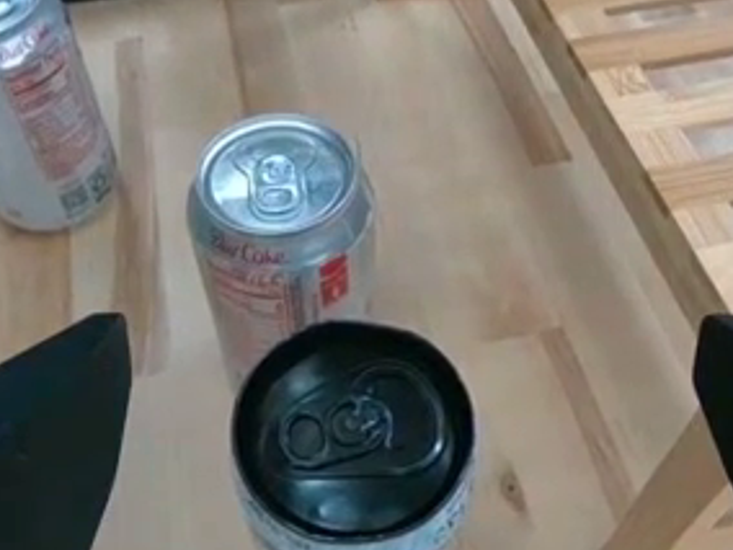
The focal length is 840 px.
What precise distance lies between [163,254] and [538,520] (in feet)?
0.69

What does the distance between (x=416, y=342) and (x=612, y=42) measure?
0.381 feet

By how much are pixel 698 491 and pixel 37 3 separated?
0.990ft

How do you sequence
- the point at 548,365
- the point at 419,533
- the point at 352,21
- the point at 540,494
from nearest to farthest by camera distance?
the point at 419,533, the point at 540,494, the point at 548,365, the point at 352,21

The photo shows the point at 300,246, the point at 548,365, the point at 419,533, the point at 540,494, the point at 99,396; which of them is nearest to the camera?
the point at 99,396

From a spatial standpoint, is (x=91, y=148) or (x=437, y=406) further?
(x=91, y=148)

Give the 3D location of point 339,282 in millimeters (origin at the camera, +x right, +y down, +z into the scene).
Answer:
(-9, 2, 288)

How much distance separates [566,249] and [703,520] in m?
0.19

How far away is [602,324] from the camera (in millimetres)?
388

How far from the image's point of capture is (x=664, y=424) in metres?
0.36

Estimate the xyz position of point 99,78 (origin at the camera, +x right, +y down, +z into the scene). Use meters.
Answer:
(-0.157, -0.115, 0.486)

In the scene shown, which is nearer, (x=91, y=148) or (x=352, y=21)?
(x=91, y=148)

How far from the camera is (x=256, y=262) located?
0.897 ft

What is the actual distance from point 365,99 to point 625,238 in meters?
0.16

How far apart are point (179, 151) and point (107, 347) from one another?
1.214ft

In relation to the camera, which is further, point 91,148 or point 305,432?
point 91,148

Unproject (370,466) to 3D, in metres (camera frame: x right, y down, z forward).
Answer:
(0.001, 0.041, 0.186)

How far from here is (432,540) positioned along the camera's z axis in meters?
0.19

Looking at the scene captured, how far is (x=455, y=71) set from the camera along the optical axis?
489 millimetres

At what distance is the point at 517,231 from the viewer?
41.9 centimetres

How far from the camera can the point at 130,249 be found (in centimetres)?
41.3

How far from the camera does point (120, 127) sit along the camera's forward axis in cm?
46.3

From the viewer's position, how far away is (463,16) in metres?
0.52
